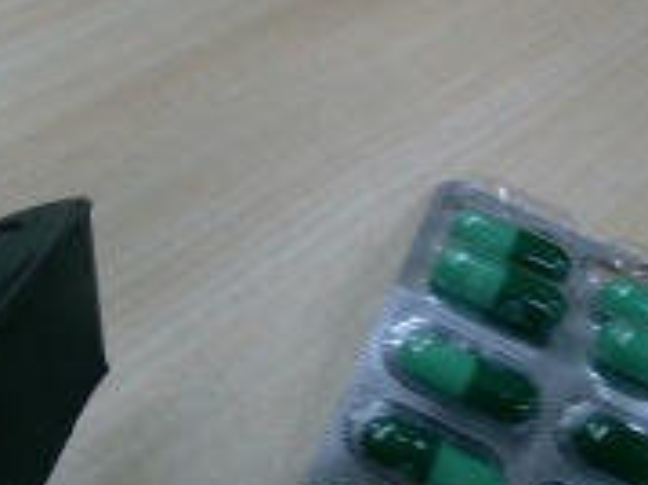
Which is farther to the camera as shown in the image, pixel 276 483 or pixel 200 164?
pixel 200 164

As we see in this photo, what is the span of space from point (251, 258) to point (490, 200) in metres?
0.048

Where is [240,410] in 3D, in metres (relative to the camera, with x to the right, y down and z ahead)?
(-0.013, 0.026, 0.127)

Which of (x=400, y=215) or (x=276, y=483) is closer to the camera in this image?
(x=276, y=483)

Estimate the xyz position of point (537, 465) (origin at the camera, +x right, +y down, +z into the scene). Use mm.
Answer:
(33, 34, 121)

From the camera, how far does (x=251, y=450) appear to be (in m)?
0.124

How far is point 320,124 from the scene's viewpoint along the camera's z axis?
0.518ft

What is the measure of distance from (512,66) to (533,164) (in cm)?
2.7

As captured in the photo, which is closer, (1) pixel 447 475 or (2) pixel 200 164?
(1) pixel 447 475

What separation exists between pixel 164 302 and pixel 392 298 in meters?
0.039

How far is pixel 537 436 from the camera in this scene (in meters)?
0.123

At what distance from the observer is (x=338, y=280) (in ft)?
0.460

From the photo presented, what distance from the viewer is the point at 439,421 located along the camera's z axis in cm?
12.3

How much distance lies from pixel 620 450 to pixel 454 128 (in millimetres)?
71

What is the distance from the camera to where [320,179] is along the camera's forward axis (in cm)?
15.1

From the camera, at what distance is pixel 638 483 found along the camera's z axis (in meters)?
0.120

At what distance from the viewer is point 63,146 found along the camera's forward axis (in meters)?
0.149

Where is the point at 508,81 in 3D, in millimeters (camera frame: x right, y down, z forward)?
(41, -35, 170)

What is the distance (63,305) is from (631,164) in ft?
0.399

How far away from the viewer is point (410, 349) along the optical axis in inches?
5.01

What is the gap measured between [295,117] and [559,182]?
0.055m
